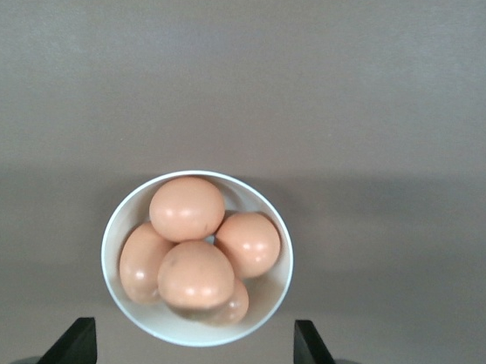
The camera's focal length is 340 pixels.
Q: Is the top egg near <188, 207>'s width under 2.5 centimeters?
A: No
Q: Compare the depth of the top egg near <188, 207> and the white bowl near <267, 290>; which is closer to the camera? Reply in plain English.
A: When the top egg near <188, 207> and the white bowl near <267, 290> are compared by distance to the camera, the closer is the top egg.
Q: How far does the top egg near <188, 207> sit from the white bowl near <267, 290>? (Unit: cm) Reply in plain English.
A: The distance separating the white bowl near <267, 290> and the top egg near <188, 207> is roughly 8.1 centimeters.
